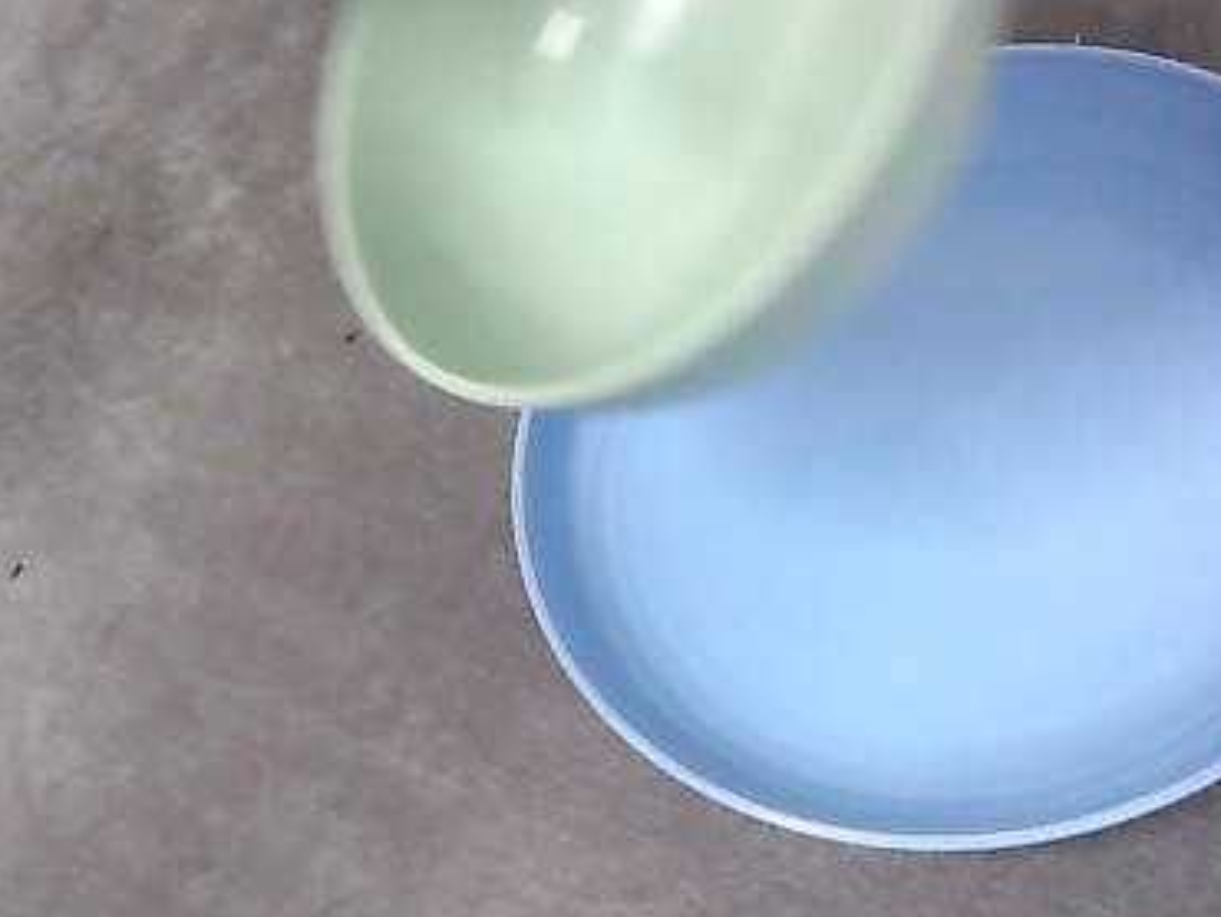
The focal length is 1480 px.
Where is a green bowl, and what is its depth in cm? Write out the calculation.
Position in the image: (625, 156)
Endpoints: (321, 148), (961, 148)
Apparent size = 961 − 321 = 640 px
Actual size ≈ 12.4 cm
Distance from the camera = focal length × actual size ÷ apparent size = 1480 × 12.4 ÷ 640 = 28.7 cm
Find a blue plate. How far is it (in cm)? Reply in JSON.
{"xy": [1021, 559], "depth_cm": 33.4}
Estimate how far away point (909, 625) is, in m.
0.34
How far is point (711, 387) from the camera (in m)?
0.27
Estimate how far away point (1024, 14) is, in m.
0.39
